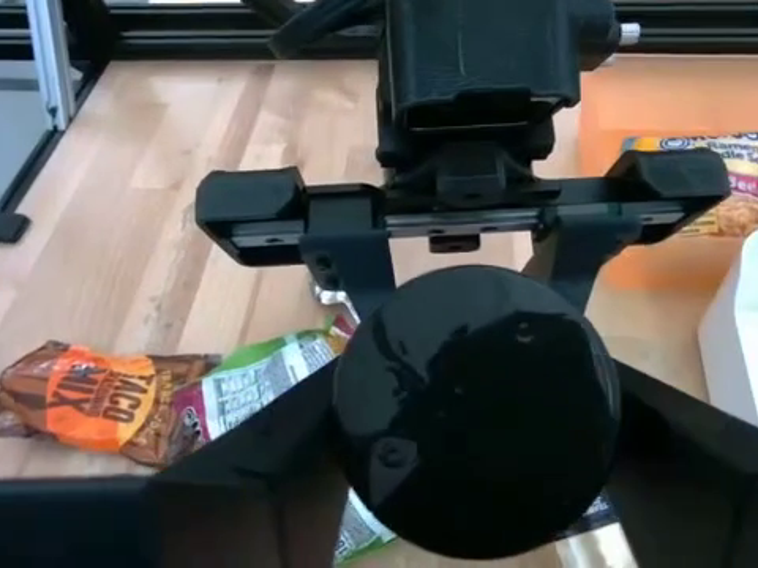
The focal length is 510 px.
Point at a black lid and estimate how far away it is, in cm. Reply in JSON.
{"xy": [472, 403], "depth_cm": 7.7}
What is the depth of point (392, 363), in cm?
7.9
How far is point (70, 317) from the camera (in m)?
0.370
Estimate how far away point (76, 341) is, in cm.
36.0
